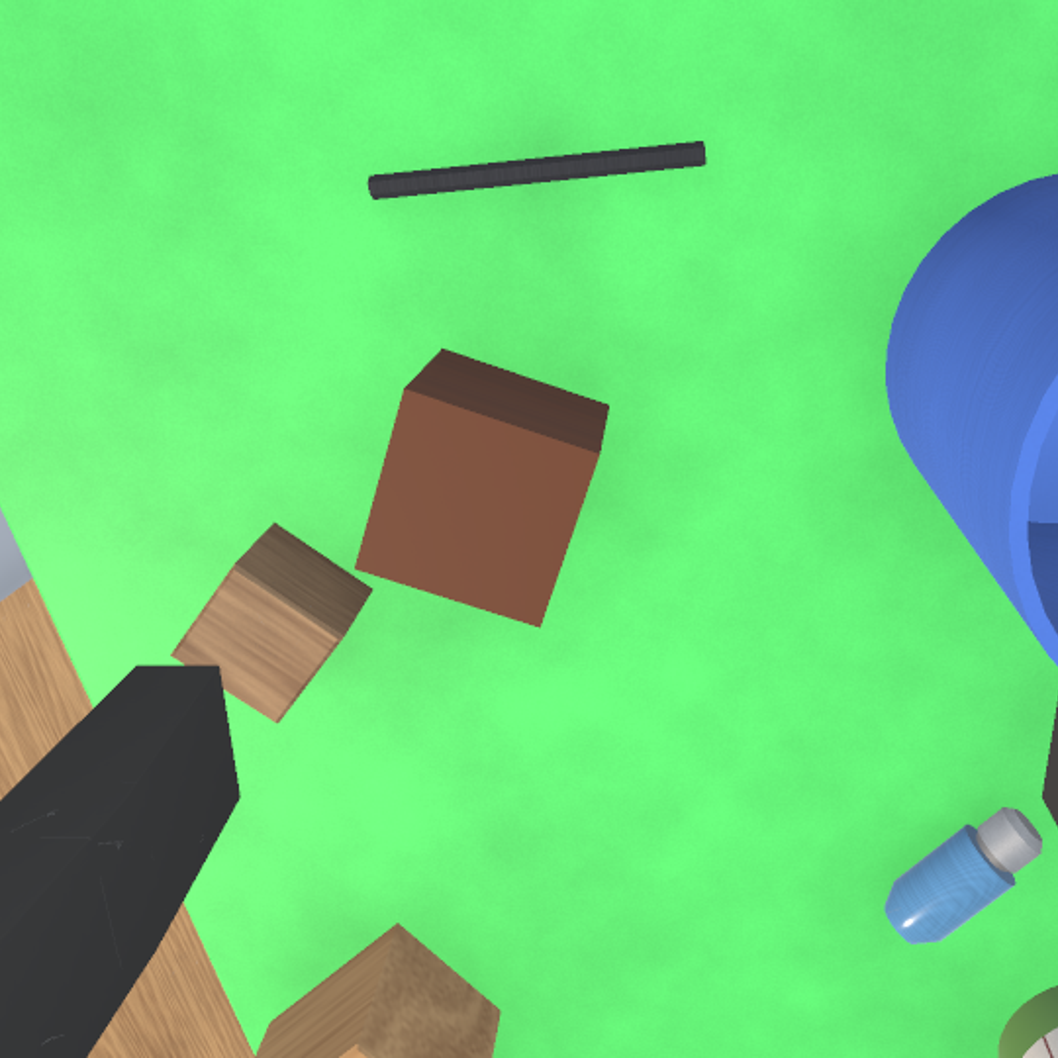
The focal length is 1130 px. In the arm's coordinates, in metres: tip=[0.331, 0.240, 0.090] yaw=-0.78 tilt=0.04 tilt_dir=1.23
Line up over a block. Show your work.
Block: at (275, 622)
Spot straight below the gripper: (656, 372)
Offset right in the image ~ -0.094 m
Offset up in the image ~ -0.056 m
Image right, in the arm's axes = (cos(yaw), sin(yaw)) = (cos(-0.78), sin(-0.78)) = (0.711, -0.703)
Image up, in the arm's axes = (-sin(yaw), cos(yaw)) = (0.703, 0.711)
Move = offset right * image right + offset up * image up = -0.094 * (0.711, -0.703) + (-0.056) * (0.703, 0.711) = (-0.106, 0.026) m
Goal = tip + move = (0.331, 0.240) + (-0.106, 0.026) = (0.225, 0.266) m
Distance to move = sqrt((-0.106)**2 + 0.026**2) = 0.109 m
Lined up before the move (within 0.02 m)? 0.109 >= 0.02, so no
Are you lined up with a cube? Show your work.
Cube: at (482, 486)
Spot straight below the gripper: (656, 372)
Offset right in the image ~ -0.039 m
Offset up in the image ~ -0.016 m
Image right, in the arm's axes = (cos(yaw), sin(yaw)) = (cos(-0.78), sin(-0.78)) = (0.711, -0.703)
Image up, in the arm's axes = (-sin(yaw), cos(yaw)) = (0.703, 0.711)
Move = offset right * image right + offset up * image up = -0.039 * (0.711, -0.703) + (-0.016) * (0.703, 0.711) = (-0.039, 0.016) m
Goal = tip + move = (0.331, 0.240) + (-0.039, 0.016) = (0.292, 0.256) m
Distance to move = sqrt((-0.039)**2 + 0.016**2) = 0.042 m
Lined up (within 0.02 m)? 0.042 >= 0.02, so no
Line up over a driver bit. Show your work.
Driver bit: at (537, 171)
Spot straight below the gripper: (656, 372)
Offset right in the image ~ -0.029 m
Offset up in the image ~ 0.049 m
Image right, in the arm's axes = (cos(yaw), sin(yaw)) = (cos(-0.78), sin(-0.78)) = (0.711, -0.703)
Image up, in the arm's axes = (-sin(yaw), cos(yaw)) = (0.703, 0.711)
Move = offset right * image right + offset up * image up = -0.029 * (0.711, -0.703) + 0.049 * (0.703, 0.711) = (0.014, 0.055) m
Goal = tip + move = (0.331, 0.240) + (0.014, 0.055) = (0.345, 0.295) m
Distance to move = sqrt(0.014**2 + 0.055**2) = 0.057 m
Lined up before the move (within 0.02 m)? 0.057 >= 0.02, so no
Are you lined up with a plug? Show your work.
Plug: at (961, 876)
Spot straight below the gripper: (656, 372)
Offset right in the image ~ 0.086 m
Offset up in the image ~ -0.139 m
Image right, in the arm's axes = (cos(yaw), sin(yaw)) = (cos(-0.78), sin(-0.78)) = (0.711, -0.703)
Image up, in the arm's axes = (-sin(yaw), cos(yaw)) = (0.703, 0.711)
Move = offset right * image right + offset up * image up = 0.086 * (0.711, -0.703) + (-0.139) * (0.703, 0.711) = (-0.037, -0.159) m
Goal = tip + move = (0.331, 0.240) + (-0.037, -0.159) = (0.294, 0.081) m
Distance to move = sqrt((-0.037)**2 + (-0.159)**2) = 0.163 m
Lined up (within 0.02 m)? 0.163 >= 0.02, so no
